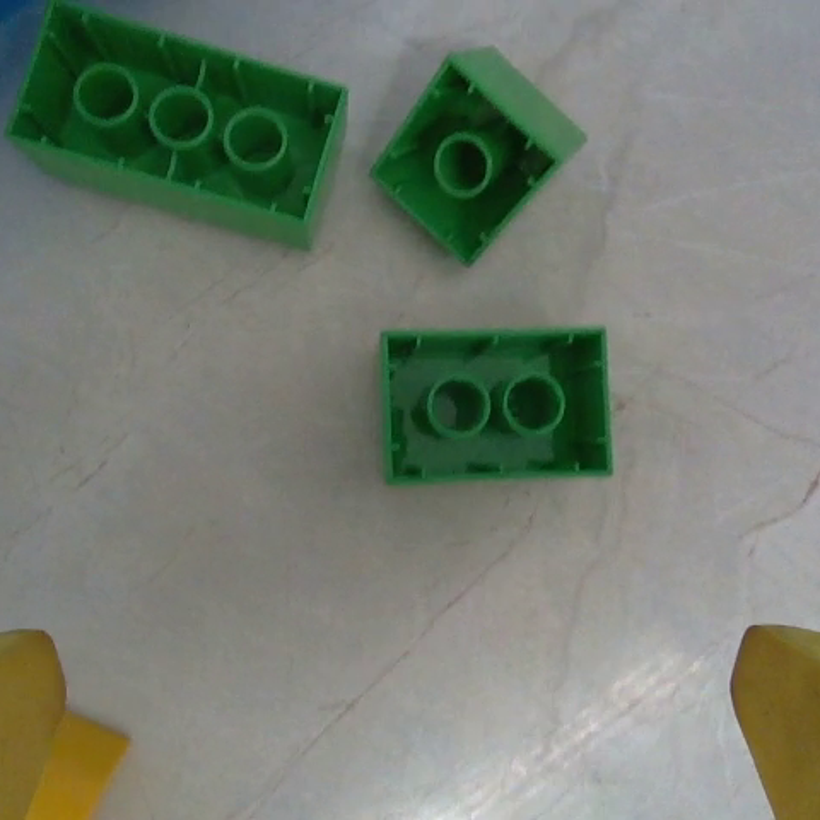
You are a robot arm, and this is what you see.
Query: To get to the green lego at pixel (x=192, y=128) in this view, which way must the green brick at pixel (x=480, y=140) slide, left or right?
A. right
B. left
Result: B
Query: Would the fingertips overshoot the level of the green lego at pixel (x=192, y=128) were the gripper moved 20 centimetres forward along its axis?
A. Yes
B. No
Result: A
